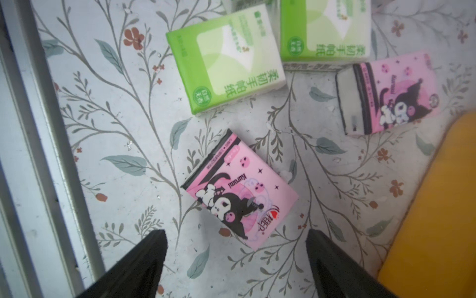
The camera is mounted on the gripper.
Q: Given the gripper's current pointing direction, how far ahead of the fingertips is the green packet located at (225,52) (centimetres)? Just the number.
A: 6.6
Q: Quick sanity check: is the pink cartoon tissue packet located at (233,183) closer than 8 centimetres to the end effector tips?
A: yes
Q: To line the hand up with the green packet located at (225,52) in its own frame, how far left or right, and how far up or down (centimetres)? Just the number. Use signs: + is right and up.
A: -0.8, 9.1
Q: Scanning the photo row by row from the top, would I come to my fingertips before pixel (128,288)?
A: yes
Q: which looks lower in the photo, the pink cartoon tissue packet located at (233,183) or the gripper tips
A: the gripper tips
